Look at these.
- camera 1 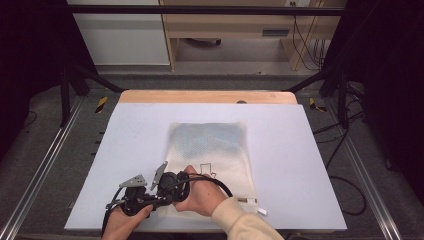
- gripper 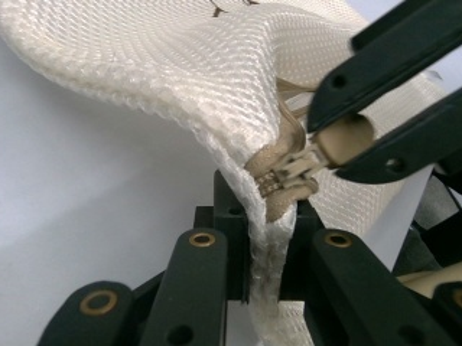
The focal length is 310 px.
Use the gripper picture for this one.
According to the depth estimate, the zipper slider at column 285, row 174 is seven centimetres from the camera.
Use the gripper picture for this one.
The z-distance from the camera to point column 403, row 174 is seven centimetres.
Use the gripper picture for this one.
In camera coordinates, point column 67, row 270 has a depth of nine centimetres.
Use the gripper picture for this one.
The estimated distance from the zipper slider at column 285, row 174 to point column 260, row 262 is two centimetres.
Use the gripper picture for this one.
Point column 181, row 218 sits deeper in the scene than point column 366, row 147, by five centimetres.
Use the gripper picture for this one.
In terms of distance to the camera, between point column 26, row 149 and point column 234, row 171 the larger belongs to point column 26, row 149.
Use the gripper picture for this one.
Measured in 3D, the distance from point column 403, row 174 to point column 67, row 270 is nine centimetres.
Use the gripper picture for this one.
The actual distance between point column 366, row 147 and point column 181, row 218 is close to seven centimetres.
